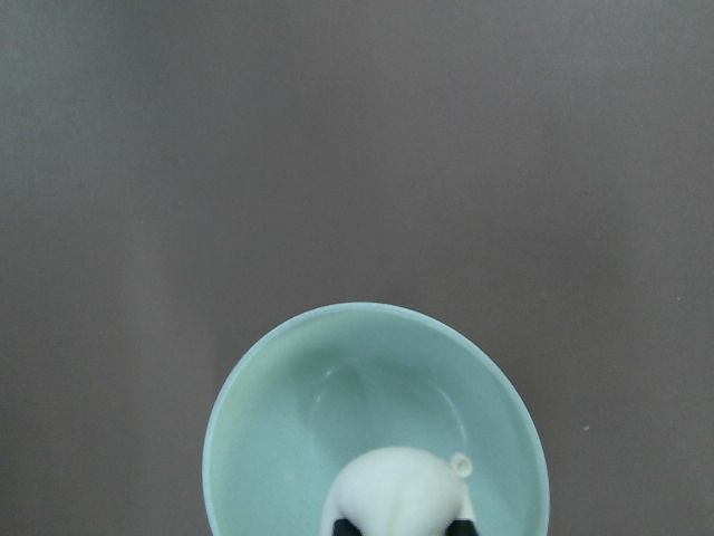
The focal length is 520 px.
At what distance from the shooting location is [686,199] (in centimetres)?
22.5

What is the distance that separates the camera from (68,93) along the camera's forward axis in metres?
0.31

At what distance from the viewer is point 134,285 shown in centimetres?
28.8

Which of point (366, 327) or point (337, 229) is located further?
point (337, 229)

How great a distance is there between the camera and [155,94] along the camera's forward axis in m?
0.30

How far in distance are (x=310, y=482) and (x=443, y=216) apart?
0.14m

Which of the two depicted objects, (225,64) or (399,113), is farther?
(225,64)

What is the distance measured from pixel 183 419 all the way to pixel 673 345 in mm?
239

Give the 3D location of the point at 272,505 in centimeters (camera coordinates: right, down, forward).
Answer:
(-3.8, 10.6, 22.9)

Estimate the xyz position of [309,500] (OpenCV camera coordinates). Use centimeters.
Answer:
(-2.3, 10.8, 23.8)

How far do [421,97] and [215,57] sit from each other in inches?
4.71

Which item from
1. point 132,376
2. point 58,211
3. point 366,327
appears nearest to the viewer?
point 366,327

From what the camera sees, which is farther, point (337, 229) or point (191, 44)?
point (191, 44)

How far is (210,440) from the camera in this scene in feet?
0.69

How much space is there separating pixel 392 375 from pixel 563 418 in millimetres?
78

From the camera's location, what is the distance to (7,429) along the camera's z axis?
0.30 m

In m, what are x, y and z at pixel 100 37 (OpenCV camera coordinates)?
(-0.154, -0.137, 0.308)

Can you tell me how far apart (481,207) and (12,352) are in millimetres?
281

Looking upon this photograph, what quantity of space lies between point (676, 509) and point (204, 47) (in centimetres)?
32.4

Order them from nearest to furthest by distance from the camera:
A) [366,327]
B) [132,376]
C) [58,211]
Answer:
[366,327] → [132,376] → [58,211]

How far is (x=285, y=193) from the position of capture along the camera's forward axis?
0.890 ft

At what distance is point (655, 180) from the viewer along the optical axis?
0.752 feet

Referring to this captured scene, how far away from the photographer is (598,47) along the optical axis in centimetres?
24.0
